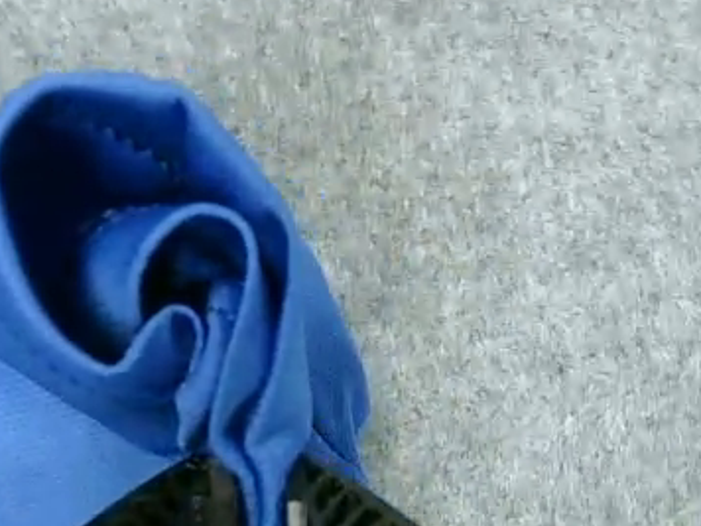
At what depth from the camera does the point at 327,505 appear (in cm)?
11.6

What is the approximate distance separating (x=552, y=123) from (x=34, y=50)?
0.14m

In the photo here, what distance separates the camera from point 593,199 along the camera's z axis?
26.9 centimetres

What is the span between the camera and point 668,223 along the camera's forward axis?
0.28 m

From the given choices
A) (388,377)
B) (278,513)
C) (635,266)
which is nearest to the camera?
(278,513)

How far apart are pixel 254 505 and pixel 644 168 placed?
19.4 cm

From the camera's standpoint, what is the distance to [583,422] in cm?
25.0

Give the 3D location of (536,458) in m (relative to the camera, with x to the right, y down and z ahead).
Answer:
(0.050, 0.052, 0.241)

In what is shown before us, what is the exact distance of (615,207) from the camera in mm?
271

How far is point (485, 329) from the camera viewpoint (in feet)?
0.80

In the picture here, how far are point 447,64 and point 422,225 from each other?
4.9 centimetres

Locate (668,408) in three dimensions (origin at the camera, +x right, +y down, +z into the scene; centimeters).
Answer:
(9.1, 4.2, 26.2)

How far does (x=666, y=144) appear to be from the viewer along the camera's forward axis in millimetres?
284

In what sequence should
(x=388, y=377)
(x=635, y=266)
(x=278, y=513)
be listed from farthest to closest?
1. (x=635, y=266)
2. (x=388, y=377)
3. (x=278, y=513)

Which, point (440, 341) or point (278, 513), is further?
point (440, 341)

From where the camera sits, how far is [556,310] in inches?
10.04

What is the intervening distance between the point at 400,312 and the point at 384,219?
25mm

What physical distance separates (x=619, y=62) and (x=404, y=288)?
0.345 ft

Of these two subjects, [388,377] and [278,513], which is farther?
[388,377]

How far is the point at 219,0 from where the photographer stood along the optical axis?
23.6cm

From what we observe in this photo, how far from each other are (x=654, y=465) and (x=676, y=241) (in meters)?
0.07

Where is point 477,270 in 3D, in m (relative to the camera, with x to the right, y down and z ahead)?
(0.035, 0.002, 0.248)
